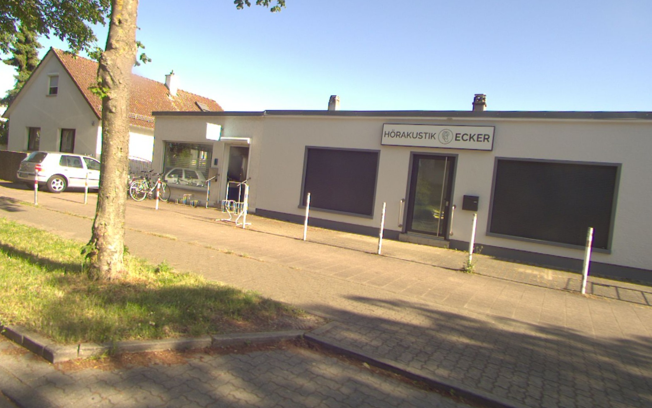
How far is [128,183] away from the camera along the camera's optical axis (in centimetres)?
465

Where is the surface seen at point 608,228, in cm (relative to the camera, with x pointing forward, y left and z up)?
(948, -636, -52)

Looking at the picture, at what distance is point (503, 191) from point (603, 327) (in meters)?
5.51

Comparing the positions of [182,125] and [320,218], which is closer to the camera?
[320,218]

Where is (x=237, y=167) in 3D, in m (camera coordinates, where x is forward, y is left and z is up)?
(20.36, 4.38, 1.73)

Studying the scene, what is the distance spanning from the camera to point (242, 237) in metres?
9.48

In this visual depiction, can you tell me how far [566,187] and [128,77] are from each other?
9.55 metres

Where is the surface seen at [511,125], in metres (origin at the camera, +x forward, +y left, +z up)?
(10.39, -4.62, 1.89)

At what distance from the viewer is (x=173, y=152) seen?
17217 mm

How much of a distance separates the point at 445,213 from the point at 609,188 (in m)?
4.20

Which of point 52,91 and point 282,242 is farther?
point 52,91

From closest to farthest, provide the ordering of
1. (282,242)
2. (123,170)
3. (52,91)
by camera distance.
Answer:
(123,170) < (282,242) < (52,91)

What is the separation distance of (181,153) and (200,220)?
7031mm

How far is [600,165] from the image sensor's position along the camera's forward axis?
9.51 m

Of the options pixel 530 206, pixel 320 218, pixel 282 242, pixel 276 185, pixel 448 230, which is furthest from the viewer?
pixel 276 185

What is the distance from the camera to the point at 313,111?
13.0 m

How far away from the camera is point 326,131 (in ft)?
42.5

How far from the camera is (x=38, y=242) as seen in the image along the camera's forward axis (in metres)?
6.47

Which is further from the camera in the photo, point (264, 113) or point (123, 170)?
point (264, 113)

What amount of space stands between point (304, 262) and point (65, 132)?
1916 centimetres

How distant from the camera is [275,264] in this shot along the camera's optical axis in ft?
23.1

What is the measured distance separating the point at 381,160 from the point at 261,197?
4.51m

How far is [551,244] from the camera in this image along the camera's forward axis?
9860 millimetres
